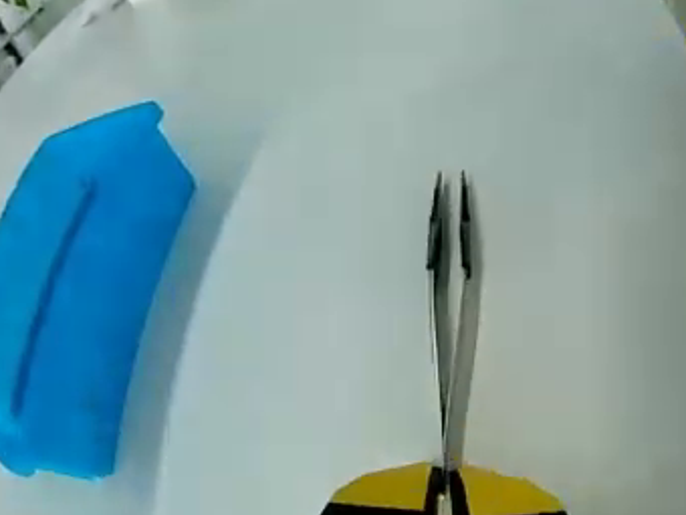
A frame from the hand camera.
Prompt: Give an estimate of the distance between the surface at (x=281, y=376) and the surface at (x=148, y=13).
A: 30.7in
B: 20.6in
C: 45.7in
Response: B

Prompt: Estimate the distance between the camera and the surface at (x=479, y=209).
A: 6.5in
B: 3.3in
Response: A

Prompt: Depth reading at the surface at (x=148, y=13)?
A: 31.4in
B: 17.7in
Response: B

